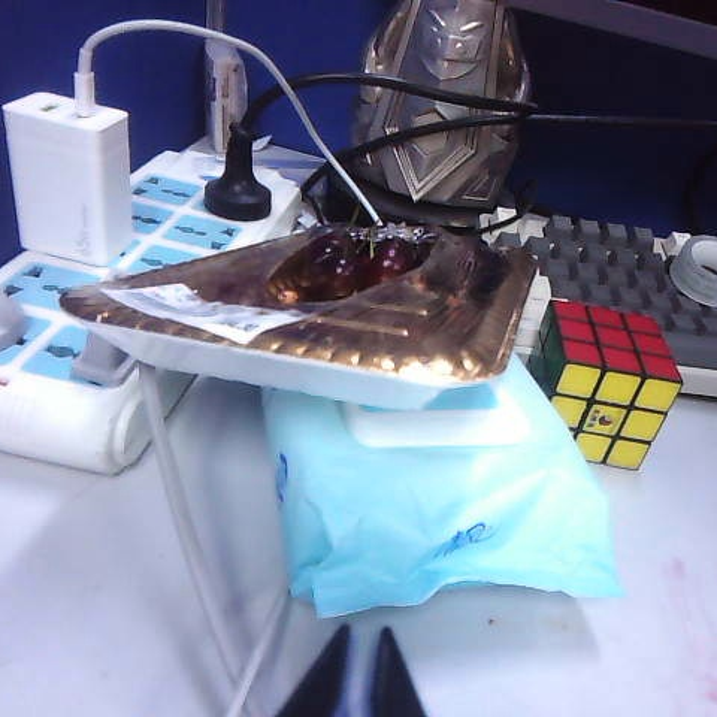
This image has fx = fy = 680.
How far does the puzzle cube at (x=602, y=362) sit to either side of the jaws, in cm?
right 8.6 cm
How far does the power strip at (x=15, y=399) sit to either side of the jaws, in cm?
left 15.0 cm
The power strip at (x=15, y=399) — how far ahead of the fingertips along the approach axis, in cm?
roughly 15.3 cm
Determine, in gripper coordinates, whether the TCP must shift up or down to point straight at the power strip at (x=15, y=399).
down
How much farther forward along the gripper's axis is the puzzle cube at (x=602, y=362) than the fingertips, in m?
roughly 0.207 m
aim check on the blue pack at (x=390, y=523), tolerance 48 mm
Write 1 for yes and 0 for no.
0
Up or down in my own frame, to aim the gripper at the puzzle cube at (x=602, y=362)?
down
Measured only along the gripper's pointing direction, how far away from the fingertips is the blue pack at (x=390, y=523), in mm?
roughly 102 mm
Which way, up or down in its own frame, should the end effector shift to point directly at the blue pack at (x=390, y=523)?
down
